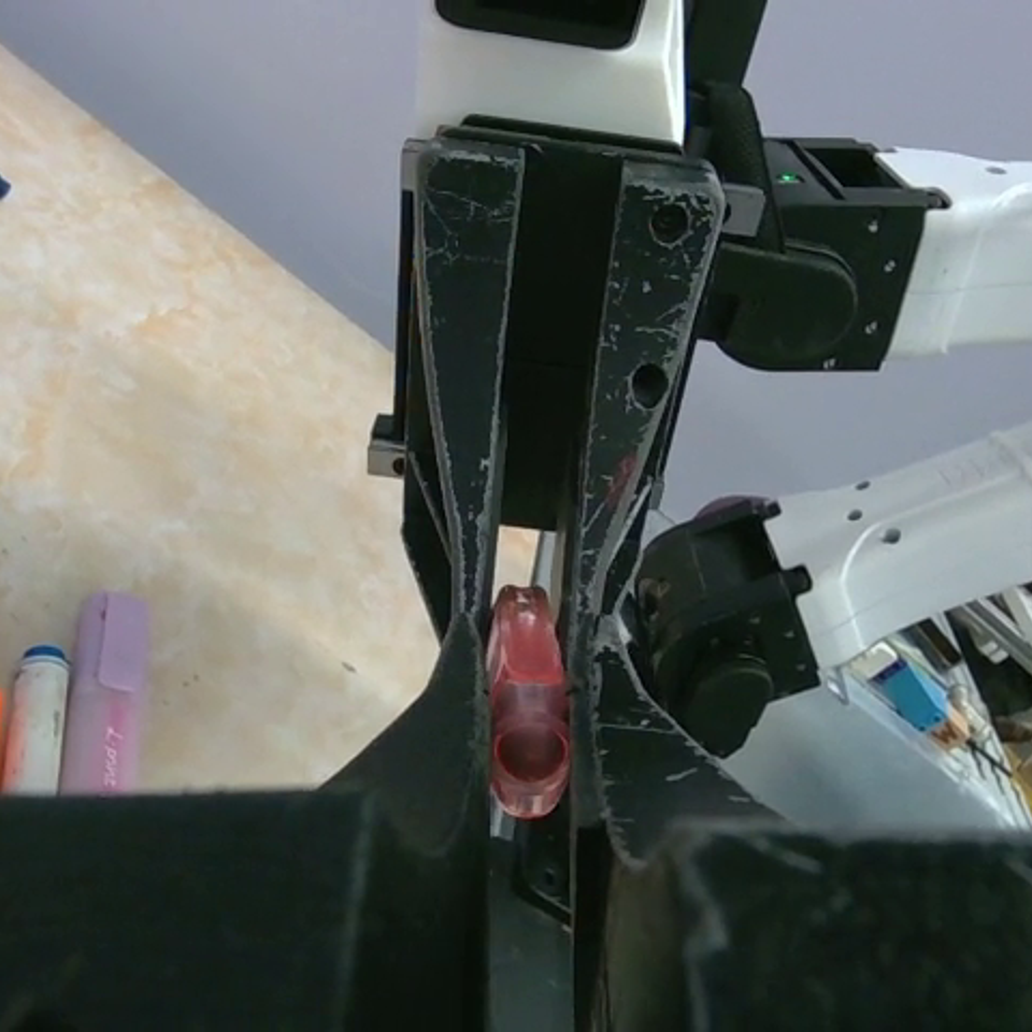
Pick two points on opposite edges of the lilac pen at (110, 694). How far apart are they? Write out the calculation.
True span: about 2.3 cm
Edge pixels: (71, 690), (145, 699)
Span in pixels = sqrt((145 - 71)^2 + (699 - 690)^2) = 75 px
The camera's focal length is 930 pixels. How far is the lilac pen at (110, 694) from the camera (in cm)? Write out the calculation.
Distance from the camera = focal length * true span / span in pixels = 930 * 2.3 / 75 = 28.5 cm
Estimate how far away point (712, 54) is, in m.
0.258
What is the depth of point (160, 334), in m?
0.482
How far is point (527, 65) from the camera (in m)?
0.191
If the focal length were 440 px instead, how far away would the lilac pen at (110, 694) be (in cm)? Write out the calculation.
Distance from the camera = focal length * true span / span in pixels = 440 * 2.3 / 75 = 13.5 cm
